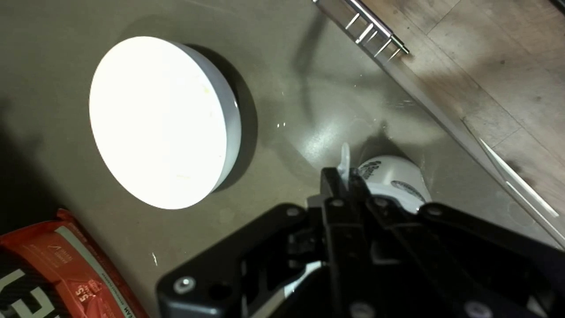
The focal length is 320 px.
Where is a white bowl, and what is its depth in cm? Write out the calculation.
Location: (165, 120)
Edge pixels: (107, 52), (217, 186)
Size in pixels = sqrt((217 - 107)**2 + (186 - 52)**2) = 173 px
Physical size ~ 16.4 cm
Depth = focal length * physical size / size in pixels = 320 * 16.4 / 173 = 30.3 cm
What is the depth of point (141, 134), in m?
0.33
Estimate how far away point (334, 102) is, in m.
0.31
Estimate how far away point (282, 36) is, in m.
0.31
